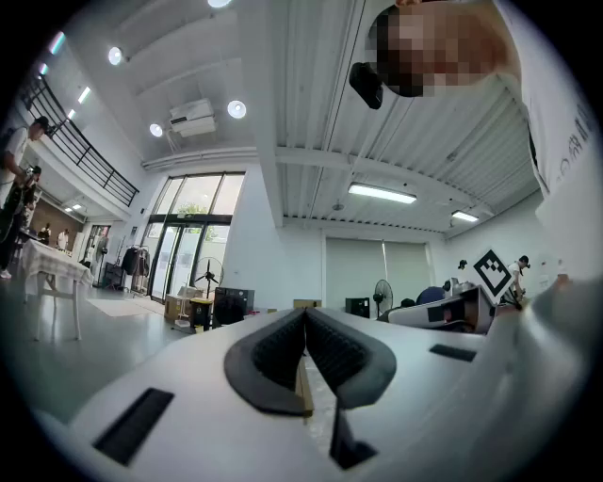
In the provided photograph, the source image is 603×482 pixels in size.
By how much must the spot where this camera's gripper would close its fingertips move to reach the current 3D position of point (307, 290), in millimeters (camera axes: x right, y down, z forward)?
(119, 1037, 2877)

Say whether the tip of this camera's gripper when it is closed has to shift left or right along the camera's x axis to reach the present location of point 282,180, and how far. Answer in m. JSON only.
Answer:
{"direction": "left", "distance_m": 0.330}

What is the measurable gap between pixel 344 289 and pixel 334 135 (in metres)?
3.024

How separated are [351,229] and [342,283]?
4.573 feet

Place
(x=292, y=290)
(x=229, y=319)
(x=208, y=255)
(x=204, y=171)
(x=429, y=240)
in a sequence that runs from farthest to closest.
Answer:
(x=204, y=171) > (x=429, y=240) > (x=208, y=255) > (x=292, y=290) > (x=229, y=319)

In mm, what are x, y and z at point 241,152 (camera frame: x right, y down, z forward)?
(-1848, -2731, 3766)

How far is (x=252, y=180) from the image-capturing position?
3825mm

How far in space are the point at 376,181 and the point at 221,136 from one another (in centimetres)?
510.3

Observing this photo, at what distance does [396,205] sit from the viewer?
2681 mm

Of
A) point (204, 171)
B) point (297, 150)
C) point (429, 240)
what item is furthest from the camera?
point (204, 171)

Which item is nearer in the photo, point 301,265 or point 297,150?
point 297,150

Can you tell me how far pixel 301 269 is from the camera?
3123 millimetres

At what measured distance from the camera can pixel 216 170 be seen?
4.171 metres

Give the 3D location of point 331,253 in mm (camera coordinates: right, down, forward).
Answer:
(721, 326, 3426)

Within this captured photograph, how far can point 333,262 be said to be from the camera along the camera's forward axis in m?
3.358

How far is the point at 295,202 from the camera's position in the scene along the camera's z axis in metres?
2.878

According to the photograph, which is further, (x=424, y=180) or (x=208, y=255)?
(x=208, y=255)

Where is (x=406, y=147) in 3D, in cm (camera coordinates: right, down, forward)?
(134.0, -119.6, 137.6)

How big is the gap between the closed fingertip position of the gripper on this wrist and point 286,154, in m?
1.864

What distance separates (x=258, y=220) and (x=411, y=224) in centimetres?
414.3

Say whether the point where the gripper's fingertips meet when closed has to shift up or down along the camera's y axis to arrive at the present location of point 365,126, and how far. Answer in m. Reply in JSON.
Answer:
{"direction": "up", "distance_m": 1.366}

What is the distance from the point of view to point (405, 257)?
3.607 meters

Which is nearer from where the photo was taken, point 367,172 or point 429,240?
point 367,172

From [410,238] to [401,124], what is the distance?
3532 millimetres

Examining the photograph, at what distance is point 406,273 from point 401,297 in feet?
2.271

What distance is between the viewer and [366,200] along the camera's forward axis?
2.602m

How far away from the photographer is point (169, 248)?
3266mm
